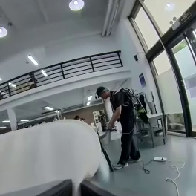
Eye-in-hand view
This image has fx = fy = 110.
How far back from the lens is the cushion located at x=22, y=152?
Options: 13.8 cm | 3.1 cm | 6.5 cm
13.8 cm
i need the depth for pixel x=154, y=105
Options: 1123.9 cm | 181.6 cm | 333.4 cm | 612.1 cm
333.4 cm
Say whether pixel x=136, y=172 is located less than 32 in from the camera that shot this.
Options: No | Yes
No
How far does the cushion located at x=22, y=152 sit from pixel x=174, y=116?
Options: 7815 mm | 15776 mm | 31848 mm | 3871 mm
3871 mm
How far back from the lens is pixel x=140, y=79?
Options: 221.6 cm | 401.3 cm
401.3 cm
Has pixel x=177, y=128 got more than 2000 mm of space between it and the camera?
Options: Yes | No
Yes
